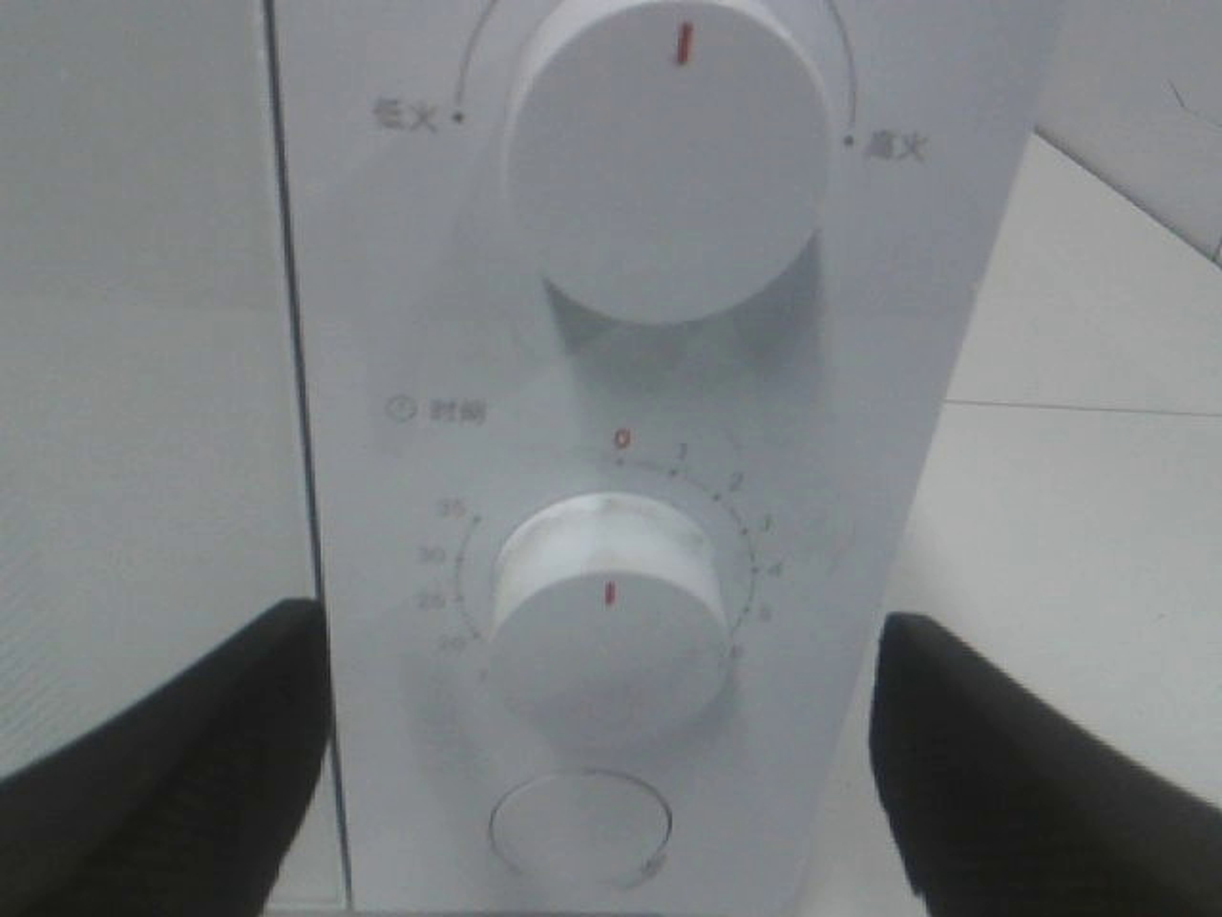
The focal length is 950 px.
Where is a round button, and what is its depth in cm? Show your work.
Location: (577, 826)
Opposite edges: (489, 826), (669, 831)
Size in pixels = sqrt((669 - 489)^2 + (831 - 826)^2) = 180 px
Actual size ≈ 3.2 cm
Depth = focal length * actual size / size in pixels = 950 * 3.2 / 180 = 16.9 cm
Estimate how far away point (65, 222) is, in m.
0.11
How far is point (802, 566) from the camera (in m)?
0.14
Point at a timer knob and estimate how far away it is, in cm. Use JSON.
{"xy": [608, 640], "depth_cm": 13.2}
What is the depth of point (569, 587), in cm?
12.7
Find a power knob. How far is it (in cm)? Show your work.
Location: (669, 153)
Opposite edges: (508, 162), (823, 162)
Size in pixels = 823 - 508 = 315 px
Actual size ≈ 3.2 cm
Depth = focal length * actual size / size in pixels = 950 * 3.2 / 315 = 9.7 cm
